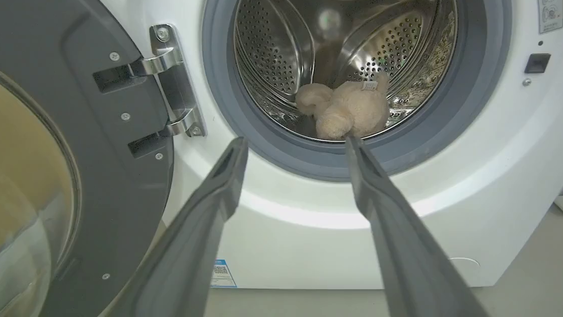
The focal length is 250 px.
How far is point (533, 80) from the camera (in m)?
0.274
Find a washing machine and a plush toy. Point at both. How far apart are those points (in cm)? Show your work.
Washing machine: pixel (156, 51), depth ≈ 27.3 cm
Plush toy: pixel (356, 119), depth ≈ 39.9 cm
Difference in the image plane ≈ 25.9 cm
Depth difference = 39.9 - 27.3 = 12.6 cm
Distance = √(difference in the image plane² + depth difference²) = √(25.9² + 12.6²) = 28.8 cm
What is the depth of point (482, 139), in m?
0.319
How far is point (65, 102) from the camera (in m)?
0.204
